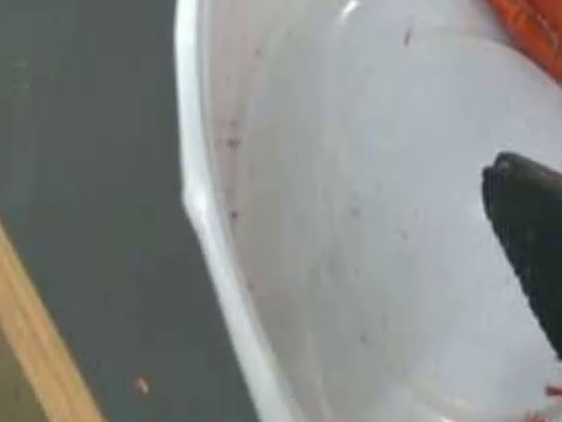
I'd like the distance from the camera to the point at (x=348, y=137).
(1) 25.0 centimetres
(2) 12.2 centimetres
1
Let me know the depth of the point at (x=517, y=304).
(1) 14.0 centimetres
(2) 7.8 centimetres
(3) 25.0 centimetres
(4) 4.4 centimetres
3
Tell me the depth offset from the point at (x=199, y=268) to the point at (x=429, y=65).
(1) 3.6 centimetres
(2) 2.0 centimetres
1
